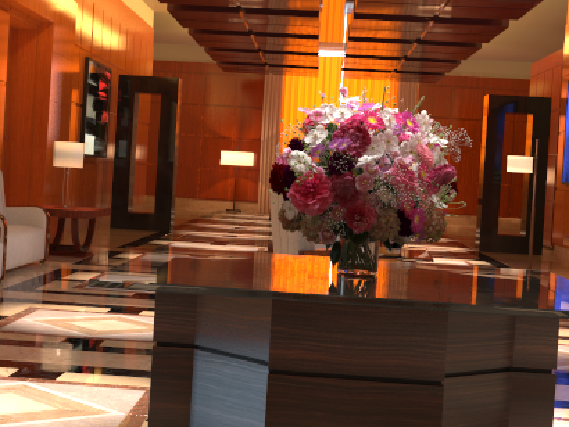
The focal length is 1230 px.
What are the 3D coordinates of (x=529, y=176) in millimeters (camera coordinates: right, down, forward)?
(3852, -585, 19617)

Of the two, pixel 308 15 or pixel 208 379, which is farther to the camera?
pixel 308 15

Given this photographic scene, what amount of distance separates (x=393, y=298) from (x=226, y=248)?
13075 mm

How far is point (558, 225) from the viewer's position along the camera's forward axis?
17628 millimetres

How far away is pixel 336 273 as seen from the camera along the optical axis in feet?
14.0

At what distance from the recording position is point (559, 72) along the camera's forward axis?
21.7 metres

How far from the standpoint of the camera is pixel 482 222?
19.7 metres

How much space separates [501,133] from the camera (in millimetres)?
19602

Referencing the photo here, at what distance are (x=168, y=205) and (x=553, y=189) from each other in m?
6.82

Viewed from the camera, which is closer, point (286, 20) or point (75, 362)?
point (75, 362)

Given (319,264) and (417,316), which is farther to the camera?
(319,264)

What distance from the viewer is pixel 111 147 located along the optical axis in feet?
67.3

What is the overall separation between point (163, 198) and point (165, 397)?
51.9 ft

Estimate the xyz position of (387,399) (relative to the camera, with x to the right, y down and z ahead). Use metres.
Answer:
(0.30, 0.55, 3.66)

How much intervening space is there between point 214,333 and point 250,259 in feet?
2.30

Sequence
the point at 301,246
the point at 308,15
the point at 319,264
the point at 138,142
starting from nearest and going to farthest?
the point at 319,264
the point at 301,246
the point at 308,15
the point at 138,142

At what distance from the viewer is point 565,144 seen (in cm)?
1720

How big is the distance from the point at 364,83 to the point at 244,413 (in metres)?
27.5

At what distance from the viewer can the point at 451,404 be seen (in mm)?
3838

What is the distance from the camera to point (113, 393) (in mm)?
5762

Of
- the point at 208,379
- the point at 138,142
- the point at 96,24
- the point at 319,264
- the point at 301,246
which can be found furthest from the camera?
the point at 138,142

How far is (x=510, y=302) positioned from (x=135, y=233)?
15.4 meters

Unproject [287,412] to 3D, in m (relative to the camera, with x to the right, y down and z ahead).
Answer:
(0.01, 0.59, 3.67)
